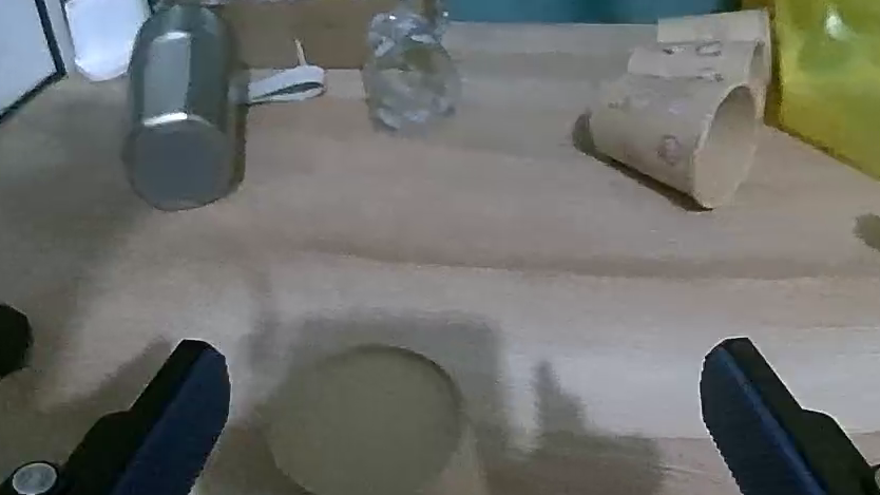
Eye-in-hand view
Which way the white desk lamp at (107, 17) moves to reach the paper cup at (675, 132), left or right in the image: right.
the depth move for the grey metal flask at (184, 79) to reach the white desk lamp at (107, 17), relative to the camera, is farther
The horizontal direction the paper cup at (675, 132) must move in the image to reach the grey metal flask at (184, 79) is left.
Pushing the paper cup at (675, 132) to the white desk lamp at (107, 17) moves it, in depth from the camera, farther
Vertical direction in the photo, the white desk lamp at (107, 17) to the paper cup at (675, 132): down.
